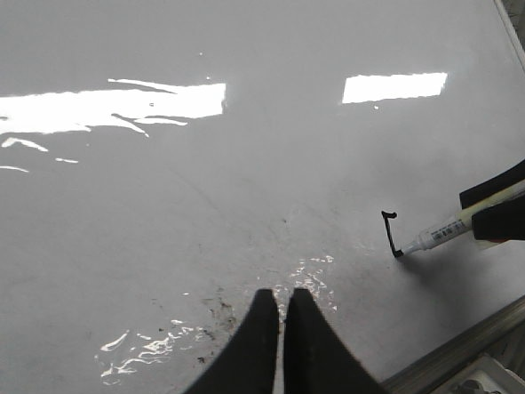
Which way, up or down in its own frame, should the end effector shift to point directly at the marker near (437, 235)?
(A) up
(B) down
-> B
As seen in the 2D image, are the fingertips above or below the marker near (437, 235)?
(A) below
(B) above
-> A
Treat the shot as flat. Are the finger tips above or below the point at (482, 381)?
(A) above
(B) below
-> A
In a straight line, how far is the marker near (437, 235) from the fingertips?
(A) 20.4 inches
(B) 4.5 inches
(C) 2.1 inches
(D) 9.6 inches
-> D
